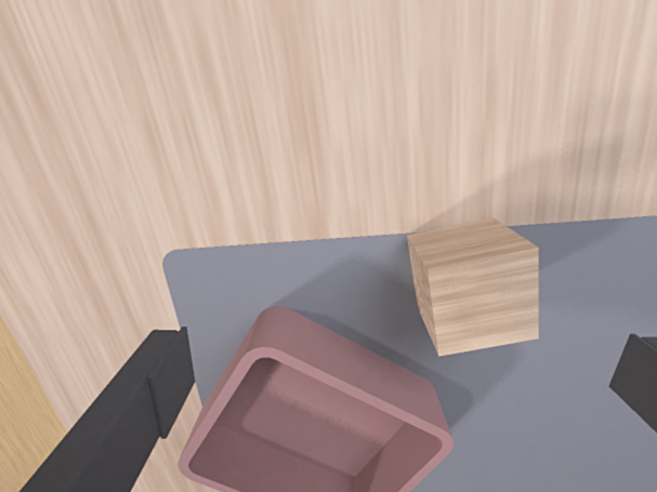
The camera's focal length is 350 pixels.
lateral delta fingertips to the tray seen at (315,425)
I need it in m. Left 0.030 meters
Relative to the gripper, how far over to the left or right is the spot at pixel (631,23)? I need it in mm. Right 125 millimeters
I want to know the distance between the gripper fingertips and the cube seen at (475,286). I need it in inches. 3.7 inches
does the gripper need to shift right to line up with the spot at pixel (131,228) Nope
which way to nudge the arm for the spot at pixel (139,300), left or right Left
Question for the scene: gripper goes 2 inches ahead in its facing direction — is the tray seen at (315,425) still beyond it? Yep
